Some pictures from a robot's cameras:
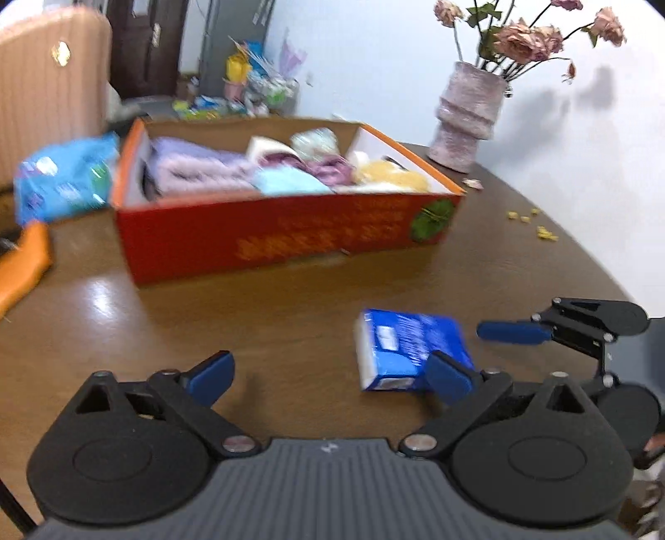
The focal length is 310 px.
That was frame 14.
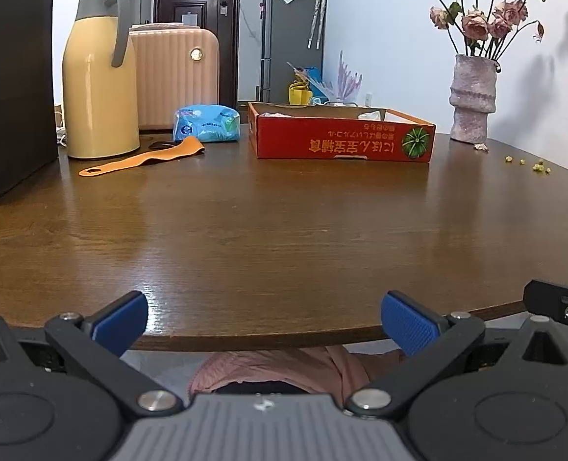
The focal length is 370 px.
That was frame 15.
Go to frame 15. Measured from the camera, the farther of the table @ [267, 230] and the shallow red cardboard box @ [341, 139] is the shallow red cardboard box.
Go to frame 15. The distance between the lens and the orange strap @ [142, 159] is 0.545 m.
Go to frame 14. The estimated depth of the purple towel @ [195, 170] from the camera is 0.251 m.
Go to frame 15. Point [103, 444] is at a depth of 0.044 m.
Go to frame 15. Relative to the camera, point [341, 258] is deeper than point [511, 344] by 0.228 m.
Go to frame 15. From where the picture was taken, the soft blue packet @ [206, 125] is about 0.670 m away.
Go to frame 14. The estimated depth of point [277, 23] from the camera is 1.893 m.
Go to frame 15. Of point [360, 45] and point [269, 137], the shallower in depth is point [269, 137].
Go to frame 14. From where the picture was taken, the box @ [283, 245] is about 0.239 m away.
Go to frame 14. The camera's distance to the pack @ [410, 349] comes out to 0.188 m.
